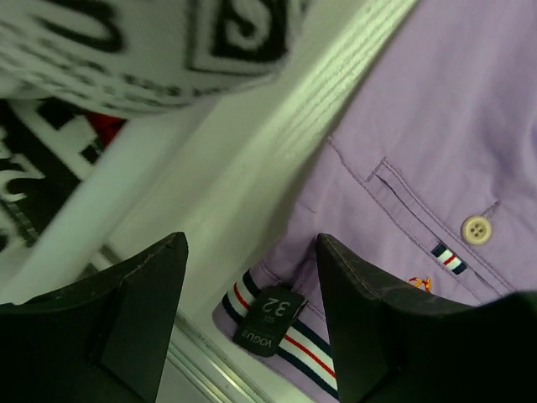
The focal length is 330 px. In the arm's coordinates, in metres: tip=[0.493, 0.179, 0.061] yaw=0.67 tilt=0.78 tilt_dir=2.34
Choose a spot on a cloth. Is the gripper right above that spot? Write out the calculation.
Cloth: pixel (431, 149)
Where the gripper would land: (259, 226)
Offset right in the image ≈ 0.089 m
Offset up in the image ≈ 0.043 m
Image right, in the arm's axes = (cos(yaw), sin(yaw)) = (cos(0.67), sin(0.67)) = (0.784, 0.621)
Image up, in the arm's axes = (-sin(yaw), cos(yaw)) = (-0.621, 0.784)
Move = offset right × image right + offset up × image up = 0.089 × (0.784, 0.621) + 0.043 × (-0.621, 0.784) = (0.043, 0.089) m
New position = tip + move = (0.493, 0.179) + (0.043, 0.089) = (0.536, 0.268) m
Length of the move = √(0.043² + 0.089²) = 0.099 m
Lined up (within 0.02 m)? 0.099 ≥ 0.02, so no
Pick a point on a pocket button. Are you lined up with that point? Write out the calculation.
Pocket button: pixel (476, 231)
Where the gripper would land: (259, 226)
Offset right in the image ≈ 0.112 m
Offset up in the image ≈ 0.002 m
Image right, in the arm's axes = (cos(yaw), sin(yaw)) = (cos(0.67), sin(0.67)) = (0.784, 0.621)
Image up, in the arm's axes = (-sin(yaw), cos(yaw)) = (-0.621, 0.784)
Move = offset right × image right + offset up × image up = 0.112 × (0.784, 0.621) + 0.002 × (-0.621, 0.784) = (0.087, 0.071) m
New position = tip + move = (0.493, 0.179) + (0.087, 0.071) = (0.580, 0.250) m
Length of the move = √(0.087² + 0.071²) = 0.112 m
Lined up (within 0.02 m)? 0.112 ≥ 0.02, so no
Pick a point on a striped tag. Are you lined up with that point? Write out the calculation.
Striped tag: pixel (442, 253)
Where the gripper would land: (259, 226)
Offset right in the image ≈ 0.097 m
Offset up in the image ≈ -0.011 m
Image right, in the arm's axes = (cos(yaw), sin(yaw)) = (cos(0.67), sin(0.67)) = (0.784, 0.621)
Image up, in the arm's axes = (-sin(yaw), cos(yaw)) = (-0.621, 0.784)
Move = offset right × image right + offset up × image up = 0.097 × (0.784, 0.621) + (-0.011) × (-0.621, 0.784) = (0.083, 0.052) m
New position = tip + move = (0.493, 0.179) + (0.083, 0.052) = (0.576, 0.231) m
Length of the move = √(0.083² + 0.052²) = 0.098 m
Lined up (within 0.02 m)? 0.098 ≥ 0.02, so no
